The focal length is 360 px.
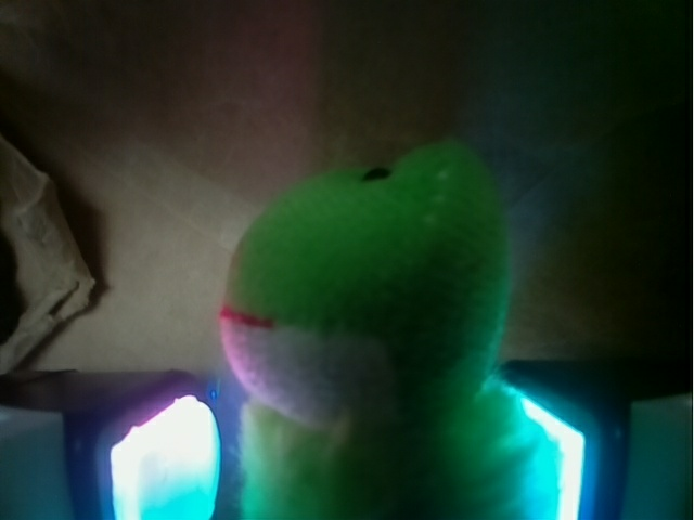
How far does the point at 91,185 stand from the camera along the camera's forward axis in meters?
0.085

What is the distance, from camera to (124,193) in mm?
85

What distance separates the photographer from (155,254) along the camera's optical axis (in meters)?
0.083

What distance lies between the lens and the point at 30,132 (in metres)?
0.085

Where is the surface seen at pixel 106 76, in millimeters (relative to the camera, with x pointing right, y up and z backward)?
(-54, 45, -81)

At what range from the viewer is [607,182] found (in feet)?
0.240

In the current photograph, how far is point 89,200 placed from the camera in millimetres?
85

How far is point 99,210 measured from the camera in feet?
0.278

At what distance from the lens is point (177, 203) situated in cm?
8.5

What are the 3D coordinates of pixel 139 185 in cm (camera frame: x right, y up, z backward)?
(-4.6, 1.9, -8.5)

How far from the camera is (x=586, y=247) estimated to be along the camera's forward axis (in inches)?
2.86

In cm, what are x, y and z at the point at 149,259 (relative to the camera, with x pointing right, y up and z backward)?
(-4.2, 0.1, -8.3)
